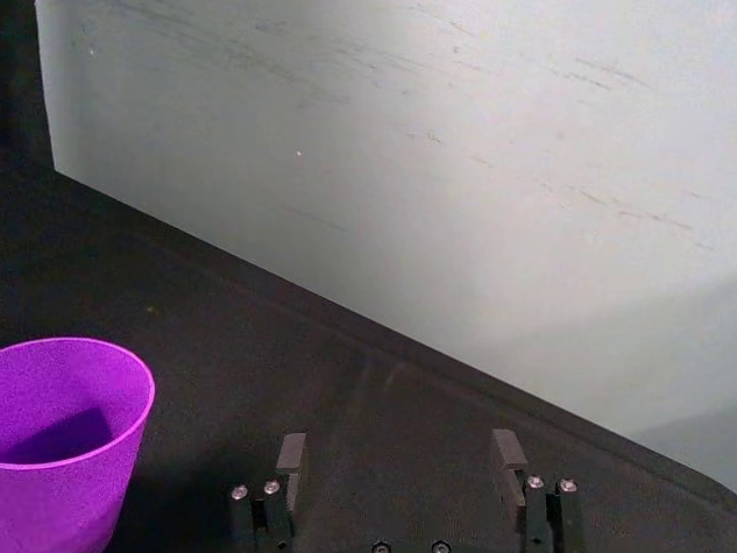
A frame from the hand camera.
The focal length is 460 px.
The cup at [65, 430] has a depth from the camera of 21.0 centimeters.
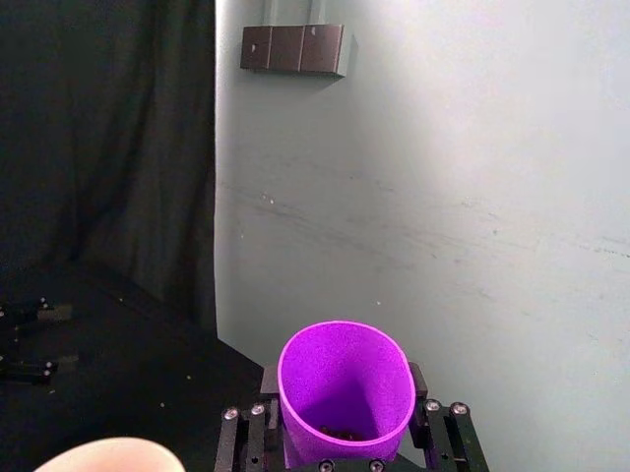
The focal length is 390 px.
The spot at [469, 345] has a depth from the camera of 70.9 centimeters.
